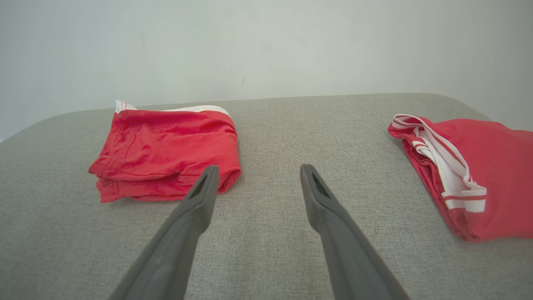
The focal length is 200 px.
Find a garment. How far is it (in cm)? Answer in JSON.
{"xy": [165, 144], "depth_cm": 24.6}
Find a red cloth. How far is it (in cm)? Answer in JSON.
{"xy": [471, 155], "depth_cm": 20.8}
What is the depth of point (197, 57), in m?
0.58
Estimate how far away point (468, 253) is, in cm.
16.7
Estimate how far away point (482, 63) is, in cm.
52.7
